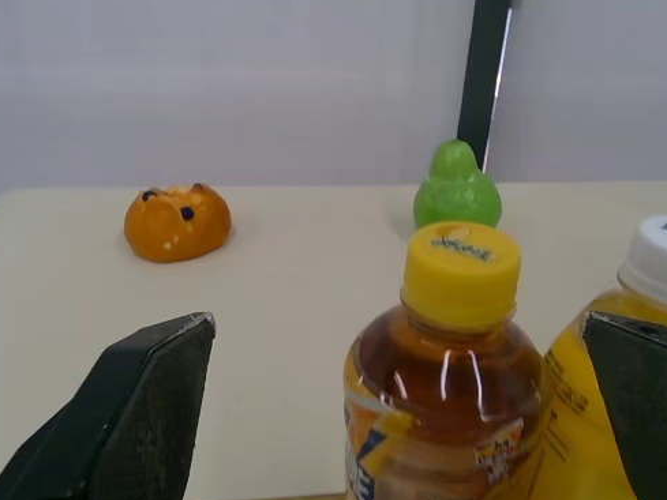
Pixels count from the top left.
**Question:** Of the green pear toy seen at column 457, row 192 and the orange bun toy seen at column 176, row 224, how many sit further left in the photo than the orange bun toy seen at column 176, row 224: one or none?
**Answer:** None

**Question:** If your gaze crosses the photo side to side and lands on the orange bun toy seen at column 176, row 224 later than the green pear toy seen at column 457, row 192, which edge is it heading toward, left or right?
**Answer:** Left

